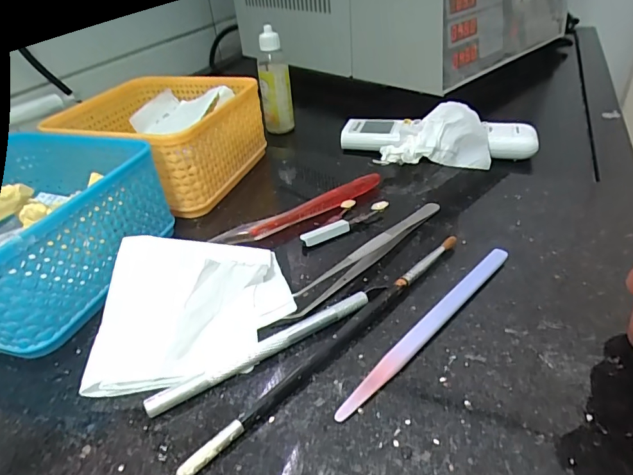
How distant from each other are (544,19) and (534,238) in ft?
1.61

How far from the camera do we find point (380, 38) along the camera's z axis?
0.59m

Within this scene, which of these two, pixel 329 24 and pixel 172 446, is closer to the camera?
pixel 172 446

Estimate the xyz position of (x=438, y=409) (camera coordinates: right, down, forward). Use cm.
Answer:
(5.1, 7.1, 17.9)

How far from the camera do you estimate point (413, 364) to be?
0.651 ft

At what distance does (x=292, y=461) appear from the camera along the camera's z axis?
0.17 m

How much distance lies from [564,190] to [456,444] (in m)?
0.22

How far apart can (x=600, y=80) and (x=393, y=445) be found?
100.4 cm

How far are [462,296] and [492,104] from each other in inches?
16.74

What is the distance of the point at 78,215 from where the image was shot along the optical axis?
0.22 meters

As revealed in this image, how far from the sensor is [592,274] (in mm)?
236

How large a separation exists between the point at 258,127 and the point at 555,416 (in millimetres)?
296

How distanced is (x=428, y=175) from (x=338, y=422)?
231mm

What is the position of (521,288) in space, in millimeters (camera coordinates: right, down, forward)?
(109, 27, 232)

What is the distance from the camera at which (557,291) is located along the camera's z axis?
0.23 metres

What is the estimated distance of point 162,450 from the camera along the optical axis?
174 millimetres

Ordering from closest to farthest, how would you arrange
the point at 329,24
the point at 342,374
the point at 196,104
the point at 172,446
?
1. the point at 172,446
2. the point at 342,374
3. the point at 196,104
4. the point at 329,24

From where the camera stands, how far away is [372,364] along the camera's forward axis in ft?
0.66

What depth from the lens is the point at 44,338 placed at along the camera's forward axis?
0.21 m

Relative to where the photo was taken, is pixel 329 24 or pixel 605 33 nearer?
pixel 329 24

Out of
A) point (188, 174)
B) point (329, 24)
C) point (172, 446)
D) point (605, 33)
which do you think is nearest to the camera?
point (172, 446)

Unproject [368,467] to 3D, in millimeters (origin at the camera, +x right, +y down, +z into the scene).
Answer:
(19, 86, 163)

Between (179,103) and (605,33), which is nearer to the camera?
(179,103)
